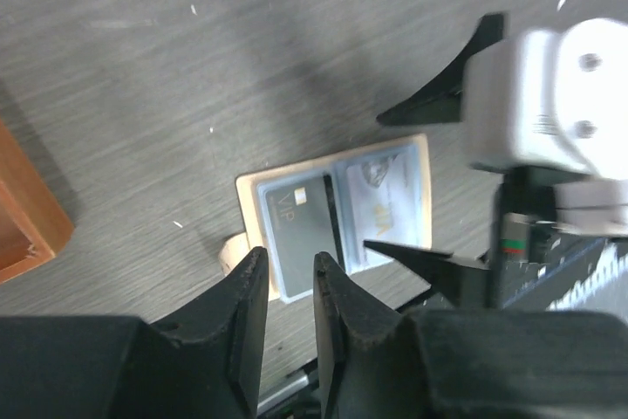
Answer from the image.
Q1. Is the pointing axis of your fingers within 3.2cm of the holder at (247, 190)? True or false?
A1. False.

Q2. Is the gripper going to be short of the holder at (247, 190) even after moving 7.5cm in the direction it points? True or false?
A2. True.

